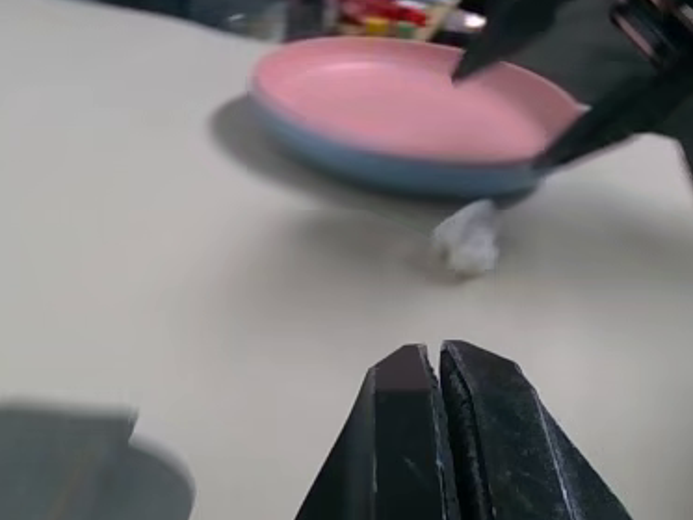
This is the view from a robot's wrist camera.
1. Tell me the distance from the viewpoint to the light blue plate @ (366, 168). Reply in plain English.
36.3 cm, roughly.
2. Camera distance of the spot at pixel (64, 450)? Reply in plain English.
15.5 cm, roughly.
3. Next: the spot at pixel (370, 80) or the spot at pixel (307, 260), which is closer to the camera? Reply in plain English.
That would be the spot at pixel (307, 260).
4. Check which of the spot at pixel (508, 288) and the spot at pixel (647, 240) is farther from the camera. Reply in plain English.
The spot at pixel (647, 240), I'd say.
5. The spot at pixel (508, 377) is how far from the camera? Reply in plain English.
7.9 cm, roughly.
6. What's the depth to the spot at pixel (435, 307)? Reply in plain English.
It's roughly 28.7 cm from the lens.
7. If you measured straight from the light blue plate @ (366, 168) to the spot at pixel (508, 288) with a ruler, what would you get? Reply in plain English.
9.9 cm
